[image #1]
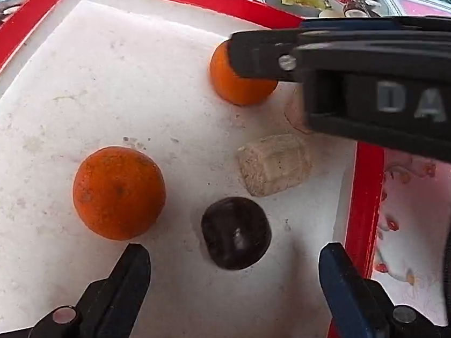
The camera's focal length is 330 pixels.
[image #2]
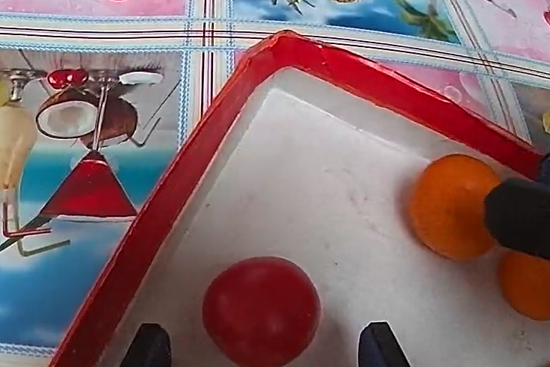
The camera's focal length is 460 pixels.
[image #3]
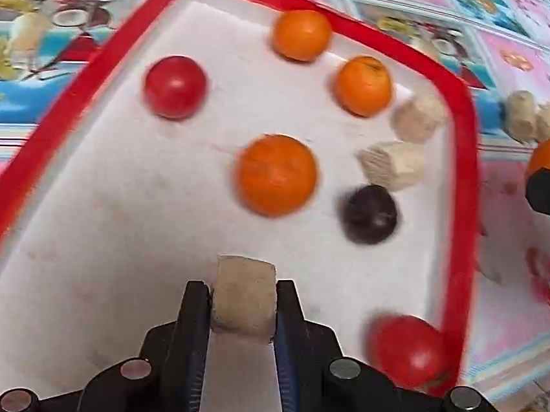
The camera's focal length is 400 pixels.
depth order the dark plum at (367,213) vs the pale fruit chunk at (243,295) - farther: the dark plum
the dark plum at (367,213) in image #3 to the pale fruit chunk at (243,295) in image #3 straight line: 8.6 cm
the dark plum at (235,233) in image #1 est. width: 2.6 cm
